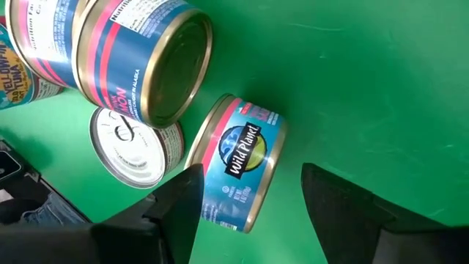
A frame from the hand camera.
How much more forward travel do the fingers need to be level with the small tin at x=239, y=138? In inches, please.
0.8
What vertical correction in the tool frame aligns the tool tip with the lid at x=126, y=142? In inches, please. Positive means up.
-1.2
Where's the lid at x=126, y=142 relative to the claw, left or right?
left
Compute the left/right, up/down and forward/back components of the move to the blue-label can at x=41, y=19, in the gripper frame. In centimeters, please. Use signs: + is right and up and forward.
[-11.3, 6.7, 4.2]
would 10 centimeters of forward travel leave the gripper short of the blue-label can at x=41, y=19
No
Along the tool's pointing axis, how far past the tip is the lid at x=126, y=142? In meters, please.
0.100
